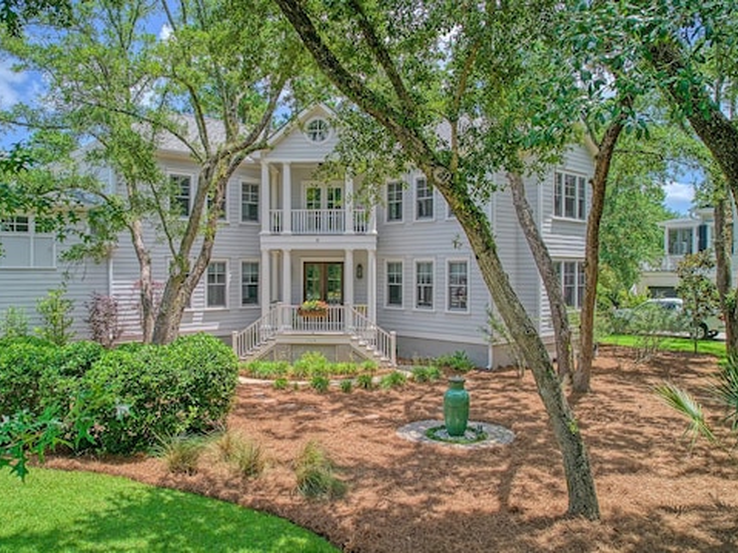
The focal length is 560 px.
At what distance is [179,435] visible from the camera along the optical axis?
318 inches

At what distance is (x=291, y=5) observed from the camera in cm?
561

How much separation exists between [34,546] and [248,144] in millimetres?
8629

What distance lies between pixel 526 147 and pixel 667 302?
81.3ft

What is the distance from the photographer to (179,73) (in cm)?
994

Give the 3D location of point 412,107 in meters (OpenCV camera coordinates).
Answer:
(0.48, -1.90, 6.30)

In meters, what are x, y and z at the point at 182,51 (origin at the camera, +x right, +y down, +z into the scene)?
(-3.33, -4.01, 9.70)

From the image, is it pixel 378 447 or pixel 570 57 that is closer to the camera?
pixel 570 57

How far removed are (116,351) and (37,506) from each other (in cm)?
266

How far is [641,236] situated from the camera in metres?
29.5

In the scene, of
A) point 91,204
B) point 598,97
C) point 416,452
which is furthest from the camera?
point 91,204

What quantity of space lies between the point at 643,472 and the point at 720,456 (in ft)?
5.23

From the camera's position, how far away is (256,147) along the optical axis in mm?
11751

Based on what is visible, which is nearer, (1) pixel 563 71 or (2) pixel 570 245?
(1) pixel 563 71

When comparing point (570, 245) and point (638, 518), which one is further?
point (570, 245)

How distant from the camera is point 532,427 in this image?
985cm

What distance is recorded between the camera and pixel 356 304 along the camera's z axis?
18597 mm

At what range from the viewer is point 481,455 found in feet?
27.0

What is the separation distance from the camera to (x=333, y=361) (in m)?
16.8

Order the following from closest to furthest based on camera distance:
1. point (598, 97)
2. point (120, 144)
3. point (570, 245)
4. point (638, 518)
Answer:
point (598, 97) → point (638, 518) → point (120, 144) → point (570, 245)

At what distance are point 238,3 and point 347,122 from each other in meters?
2.40

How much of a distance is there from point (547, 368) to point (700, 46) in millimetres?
3123

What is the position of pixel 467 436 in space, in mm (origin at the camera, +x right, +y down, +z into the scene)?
(1582, 2597, 9151)
